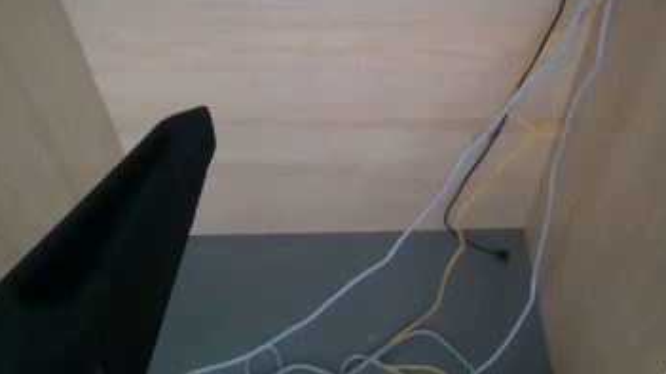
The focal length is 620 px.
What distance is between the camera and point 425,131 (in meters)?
1.033

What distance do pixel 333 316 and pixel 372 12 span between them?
1.820 feet

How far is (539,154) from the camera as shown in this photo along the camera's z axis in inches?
41.53

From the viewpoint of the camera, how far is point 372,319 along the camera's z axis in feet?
3.748

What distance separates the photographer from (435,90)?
961mm

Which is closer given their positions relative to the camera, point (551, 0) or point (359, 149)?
point (551, 0)

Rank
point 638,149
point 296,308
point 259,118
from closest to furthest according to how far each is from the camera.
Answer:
point 638,149 < point 259,118 < point 296,308

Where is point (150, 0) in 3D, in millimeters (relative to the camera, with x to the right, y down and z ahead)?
(-241, -248, 865)

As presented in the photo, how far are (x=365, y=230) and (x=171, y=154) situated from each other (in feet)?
3.739

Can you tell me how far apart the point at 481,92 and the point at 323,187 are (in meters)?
0.347

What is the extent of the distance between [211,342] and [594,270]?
653mm

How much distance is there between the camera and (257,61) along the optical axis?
0.941 m

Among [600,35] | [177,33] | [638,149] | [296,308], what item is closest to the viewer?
[638,149]

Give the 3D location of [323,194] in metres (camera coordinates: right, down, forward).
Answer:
(-0.017, 0.015, 1.171)

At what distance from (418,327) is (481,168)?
0.304 meters

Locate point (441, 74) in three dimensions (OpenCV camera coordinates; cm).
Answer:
(16.2, -16.8, 93.9)

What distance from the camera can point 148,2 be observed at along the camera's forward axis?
0.867 m

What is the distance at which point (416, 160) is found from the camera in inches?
42.85

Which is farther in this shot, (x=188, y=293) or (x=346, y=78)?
(x=188, y=293)

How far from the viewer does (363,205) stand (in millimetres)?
1190

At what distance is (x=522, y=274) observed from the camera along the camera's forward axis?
1.174m

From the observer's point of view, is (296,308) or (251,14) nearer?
(251,14)

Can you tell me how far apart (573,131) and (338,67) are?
0.371 m
